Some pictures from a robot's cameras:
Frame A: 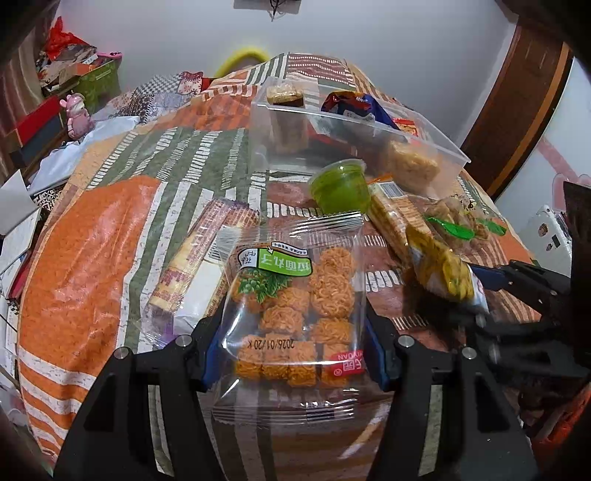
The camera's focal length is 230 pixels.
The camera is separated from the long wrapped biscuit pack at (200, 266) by 12.8 centimeters.
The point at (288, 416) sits 7.6 centimeters from the camera.
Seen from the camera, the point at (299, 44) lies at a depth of 110.6 centimeters.
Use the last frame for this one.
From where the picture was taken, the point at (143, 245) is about 14.9 centimeters away.
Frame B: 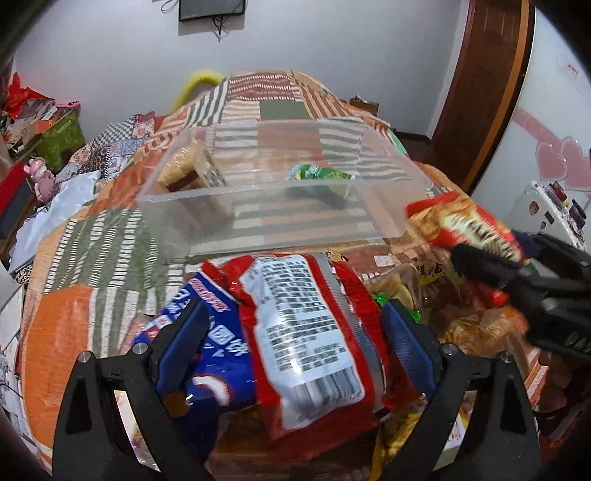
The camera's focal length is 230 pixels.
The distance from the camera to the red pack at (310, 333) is 8.9 centimeters.
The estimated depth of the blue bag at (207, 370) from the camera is 8.6 centimeters.
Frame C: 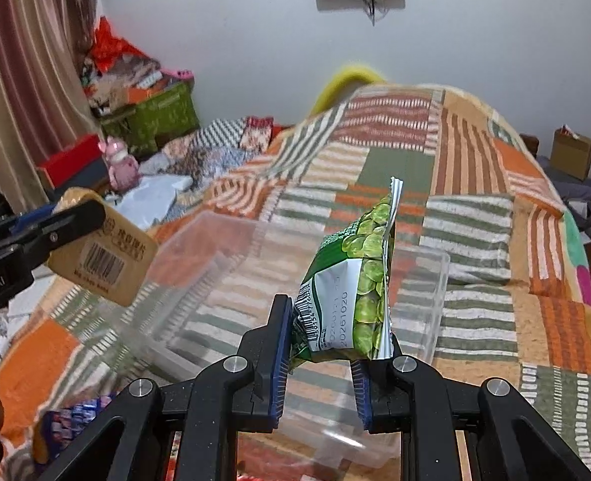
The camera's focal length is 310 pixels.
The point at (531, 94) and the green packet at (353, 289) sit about 163.4 centimeters from each other.
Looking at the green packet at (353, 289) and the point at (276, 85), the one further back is the point at (276, 85).
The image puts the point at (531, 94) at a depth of 104.7 centimeters.
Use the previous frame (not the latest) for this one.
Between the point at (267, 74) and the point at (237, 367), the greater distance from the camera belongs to the point at (267, 74).
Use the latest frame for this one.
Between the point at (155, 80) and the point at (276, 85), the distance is 75.6 centimeters.
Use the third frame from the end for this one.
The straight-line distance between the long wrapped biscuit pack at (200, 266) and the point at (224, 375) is 6.9 centimeters.
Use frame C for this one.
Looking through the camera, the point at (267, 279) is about 34.2 centimeters away.
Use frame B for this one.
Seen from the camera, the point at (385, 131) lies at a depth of 50.9 centimeters.
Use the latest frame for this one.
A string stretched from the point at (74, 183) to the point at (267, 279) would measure 105.2 centimeters.
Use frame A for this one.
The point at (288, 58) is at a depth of 54.1 centimeters.
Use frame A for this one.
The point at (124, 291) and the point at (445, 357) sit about 18.9 centimeters from each other.
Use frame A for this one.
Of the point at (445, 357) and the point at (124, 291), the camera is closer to the point at (445, 357).
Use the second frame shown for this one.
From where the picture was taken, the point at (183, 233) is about 17.4 centimeters away.
